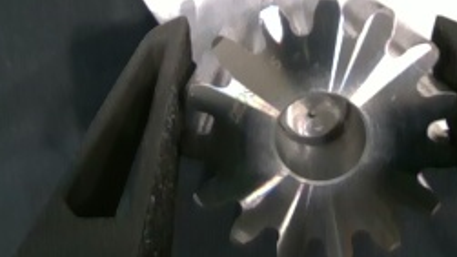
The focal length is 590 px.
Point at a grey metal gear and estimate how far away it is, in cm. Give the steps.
Location: (326, 104)
Edges: (197, 121), (444, 137)
Apparent size = √((444 - 197)² + (137 - 121)²) = 248 px
Actual size ≈ 4.3 cm
Distance from the camera = focal length · actual size / apparent size = 590 · 4.3 / 248 = 10.2 cm
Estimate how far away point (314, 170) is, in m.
0.106
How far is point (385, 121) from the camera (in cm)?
10.3
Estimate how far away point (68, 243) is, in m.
0.072
